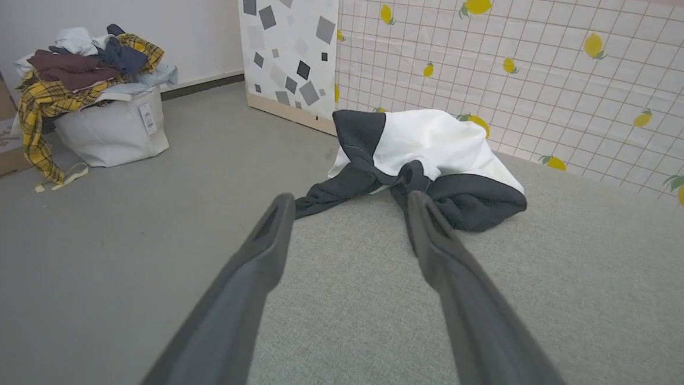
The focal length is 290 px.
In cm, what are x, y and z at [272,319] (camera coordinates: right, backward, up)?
(-5.8, -24.1, -10.5)

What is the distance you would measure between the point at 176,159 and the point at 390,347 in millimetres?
1140

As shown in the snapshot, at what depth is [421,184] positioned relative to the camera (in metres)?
0.293

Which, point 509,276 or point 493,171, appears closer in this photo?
point 509,276

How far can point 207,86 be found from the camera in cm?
170.8

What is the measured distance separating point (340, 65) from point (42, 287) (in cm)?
110.9

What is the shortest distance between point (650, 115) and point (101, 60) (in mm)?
1566

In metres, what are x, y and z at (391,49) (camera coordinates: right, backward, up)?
(0.172, -0.976, 0.498)

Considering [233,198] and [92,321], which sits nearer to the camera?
[92,321]

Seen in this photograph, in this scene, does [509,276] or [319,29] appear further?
[319,29]

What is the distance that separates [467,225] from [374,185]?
11.3 centimetres

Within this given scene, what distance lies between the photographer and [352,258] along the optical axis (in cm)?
28.7

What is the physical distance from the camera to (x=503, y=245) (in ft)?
0.978

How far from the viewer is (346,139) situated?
1.046 feet

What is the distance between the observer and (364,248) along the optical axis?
29.6 centimetres

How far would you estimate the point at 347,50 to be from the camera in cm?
106.2

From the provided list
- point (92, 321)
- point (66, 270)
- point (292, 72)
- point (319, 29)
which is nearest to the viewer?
point (92, 321)

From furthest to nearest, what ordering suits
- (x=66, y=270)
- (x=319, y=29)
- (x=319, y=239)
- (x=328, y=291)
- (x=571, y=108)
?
(x=319, y=29) → (x=571, y=108) → (x=66, y=270) → (x=319, y=239) → (x=328, y=291)

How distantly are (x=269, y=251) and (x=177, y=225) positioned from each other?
87.5cm

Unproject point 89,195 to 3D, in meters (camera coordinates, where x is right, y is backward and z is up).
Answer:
(-0.823, -0.908, -0.009)

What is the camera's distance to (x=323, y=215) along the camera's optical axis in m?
0.345

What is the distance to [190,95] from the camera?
1661 millimetres

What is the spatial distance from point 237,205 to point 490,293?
3.032ft
